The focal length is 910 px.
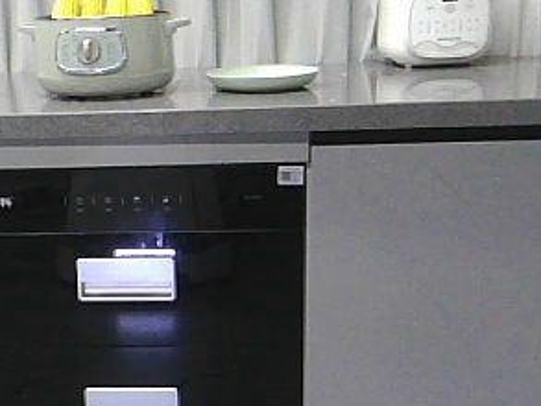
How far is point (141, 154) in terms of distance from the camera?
1.433 meters

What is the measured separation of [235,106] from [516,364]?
2.036ft

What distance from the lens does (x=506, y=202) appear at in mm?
1472

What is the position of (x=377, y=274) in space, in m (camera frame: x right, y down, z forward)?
(0.169, 0.115, 1.497)

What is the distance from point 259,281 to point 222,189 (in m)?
0.166

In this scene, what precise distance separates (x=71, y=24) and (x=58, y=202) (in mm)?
288

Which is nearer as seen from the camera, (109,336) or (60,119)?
(60,119)

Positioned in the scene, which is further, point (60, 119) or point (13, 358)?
point (13, 358)

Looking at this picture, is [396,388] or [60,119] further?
[396,388]

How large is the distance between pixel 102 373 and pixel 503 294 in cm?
66.4

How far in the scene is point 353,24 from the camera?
2.024 m

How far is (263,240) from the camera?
4.852 feet

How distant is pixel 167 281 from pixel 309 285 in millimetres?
230

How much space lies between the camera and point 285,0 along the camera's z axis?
2.014m

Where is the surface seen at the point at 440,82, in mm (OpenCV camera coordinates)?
(285, -204, 1646)

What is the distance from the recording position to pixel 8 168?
1429 mm

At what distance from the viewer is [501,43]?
2.020 m

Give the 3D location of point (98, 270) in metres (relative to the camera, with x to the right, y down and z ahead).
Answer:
(-0.280, 0.110, 1.481)

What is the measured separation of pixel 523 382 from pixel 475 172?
0.369 metres

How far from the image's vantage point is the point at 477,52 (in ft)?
6.023

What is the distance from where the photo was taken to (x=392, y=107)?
1.423 metres
